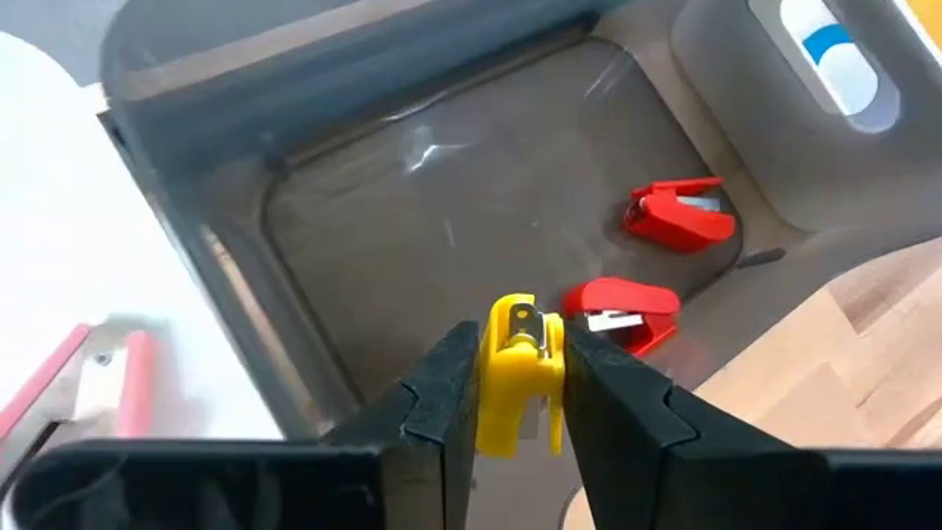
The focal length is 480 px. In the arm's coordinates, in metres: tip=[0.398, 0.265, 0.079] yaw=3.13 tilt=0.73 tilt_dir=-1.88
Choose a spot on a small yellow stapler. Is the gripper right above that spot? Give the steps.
Small yellow stapler: pixel (514, 367)
Where the gripper would land: (518, 352)
Gap right in the image ≈ -0.007 m
Gap up in the image ≈ -0.006 m
Image right, in the arm's axes = (cos(yaw), sin(yaw)) = (cos(3.13), sin(3.13)) = (-1.000, 0.012)
Image up, in the arm's axes = (-sin(yaw), cos(yaw)) = (-0.012, -1.000)
Move = gap right × image right + gap up × image up = -0.007 × (-1.000, 0.012) + (-0.006) × (-0.012, -1.000) = (0.007, 0.006) m
Goal = tip + move = (0.398, 0.265) + (0.007, 0.006) = (0.405, 0.271) m
Length of the move = √(0.007² + 0.006²) = 0.009 m
Lined up (within 0.02 m)? 0.009 < 0.02, so yes
